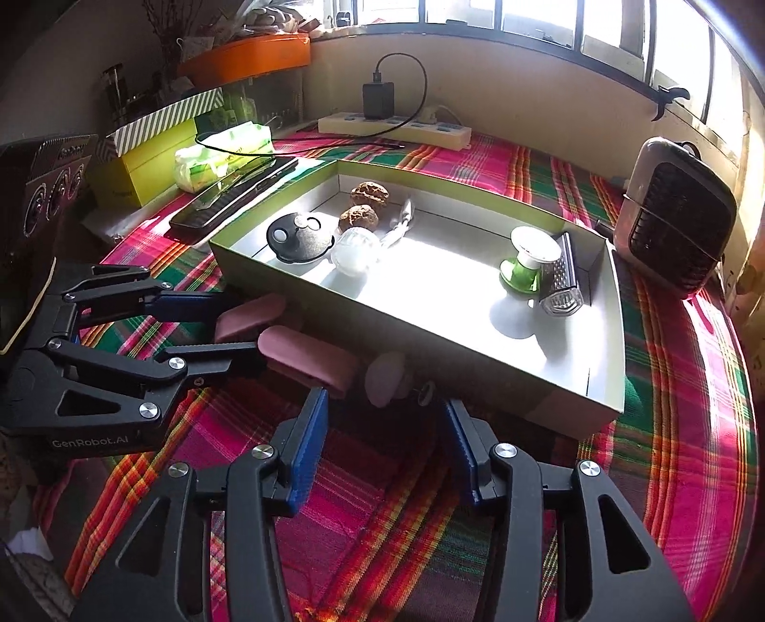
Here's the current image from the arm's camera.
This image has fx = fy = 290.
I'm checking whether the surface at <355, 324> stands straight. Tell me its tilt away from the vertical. 0°
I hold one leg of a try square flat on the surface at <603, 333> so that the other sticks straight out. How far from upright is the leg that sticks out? 89°
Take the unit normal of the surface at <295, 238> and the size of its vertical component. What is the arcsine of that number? 60°
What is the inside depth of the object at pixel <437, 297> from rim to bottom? 35 millimetres
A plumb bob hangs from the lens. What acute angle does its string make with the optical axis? 41°
